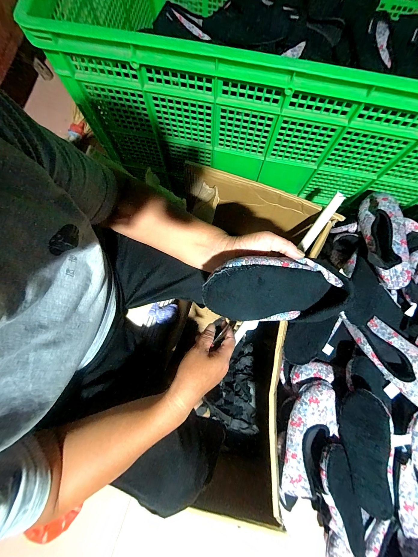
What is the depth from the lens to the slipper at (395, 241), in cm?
58.8
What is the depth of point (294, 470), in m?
0.518
